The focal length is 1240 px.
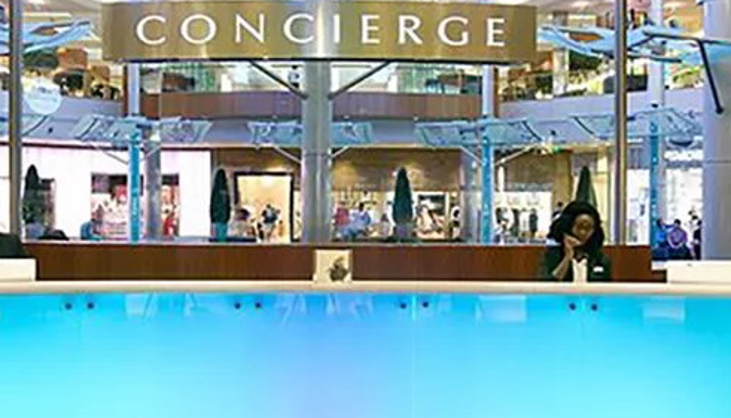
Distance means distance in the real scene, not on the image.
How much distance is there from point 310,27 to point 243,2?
1.51 feet

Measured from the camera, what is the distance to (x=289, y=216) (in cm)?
1069

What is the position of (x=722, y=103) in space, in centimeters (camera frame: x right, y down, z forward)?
(450, -133, 1575)

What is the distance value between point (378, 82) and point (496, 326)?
15.8ft

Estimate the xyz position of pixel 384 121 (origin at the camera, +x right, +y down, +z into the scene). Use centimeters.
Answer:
(18, -81, 1138)

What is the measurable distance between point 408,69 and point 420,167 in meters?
1.36

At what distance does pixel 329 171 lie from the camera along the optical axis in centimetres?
1116

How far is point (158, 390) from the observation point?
5886mm

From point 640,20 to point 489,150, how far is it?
3503 millimetres

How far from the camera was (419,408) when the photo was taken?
599 centimetres

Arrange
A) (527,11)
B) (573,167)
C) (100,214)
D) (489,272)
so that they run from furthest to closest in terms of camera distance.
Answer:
1. (573,167)
2. (100,214)
3. (489,272)
4. (527,11)

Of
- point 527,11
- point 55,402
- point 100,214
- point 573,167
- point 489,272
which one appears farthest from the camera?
point 573,167

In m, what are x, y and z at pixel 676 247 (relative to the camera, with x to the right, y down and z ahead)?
(3.76, 0.46, 15.13)

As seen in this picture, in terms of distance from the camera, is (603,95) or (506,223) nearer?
(506,223)

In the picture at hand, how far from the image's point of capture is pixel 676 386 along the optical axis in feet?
19.4

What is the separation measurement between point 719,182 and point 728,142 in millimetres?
544

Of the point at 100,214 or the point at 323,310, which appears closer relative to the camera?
the point at 323,310

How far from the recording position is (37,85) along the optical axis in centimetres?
2024

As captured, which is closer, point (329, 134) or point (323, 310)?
point (323, 310)

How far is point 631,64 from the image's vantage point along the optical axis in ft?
86.9

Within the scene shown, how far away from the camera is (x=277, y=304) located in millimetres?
5937

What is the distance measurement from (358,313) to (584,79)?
14.2 metres

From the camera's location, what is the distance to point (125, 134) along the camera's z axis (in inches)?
511
